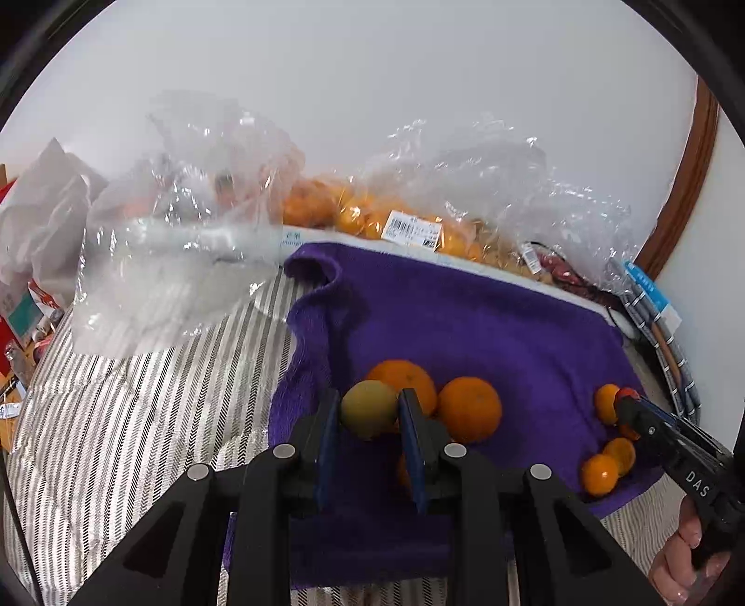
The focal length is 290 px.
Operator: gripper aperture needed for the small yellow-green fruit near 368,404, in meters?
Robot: 0.023 meters
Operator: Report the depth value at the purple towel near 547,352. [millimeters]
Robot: 235 millimeters
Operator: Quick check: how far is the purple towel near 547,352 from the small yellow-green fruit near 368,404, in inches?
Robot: 8.4 inches
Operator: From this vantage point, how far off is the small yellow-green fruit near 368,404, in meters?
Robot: 0.110 meters
